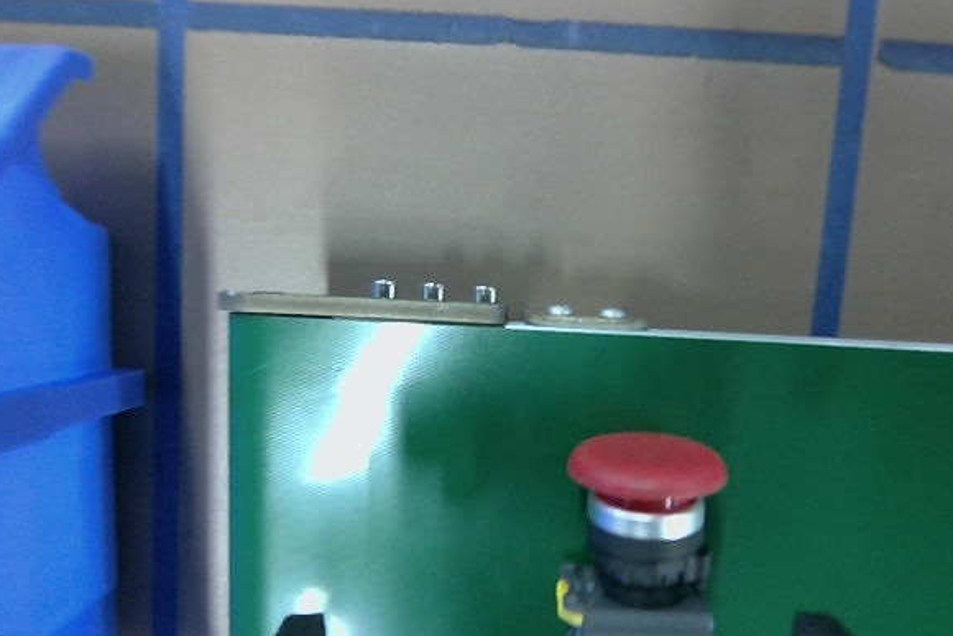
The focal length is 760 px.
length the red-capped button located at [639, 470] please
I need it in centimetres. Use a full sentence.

The length of the red-capped button located at [639, 470] is about 4.3cm.

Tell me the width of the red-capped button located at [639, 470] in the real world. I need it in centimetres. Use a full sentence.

From the image, the width of the red-capped button located at [639, 470] is estimated at 2.2cm.

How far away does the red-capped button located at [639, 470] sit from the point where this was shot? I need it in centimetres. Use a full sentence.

The red-capped button located at [639, 470] sits 20.2cm from the camera.

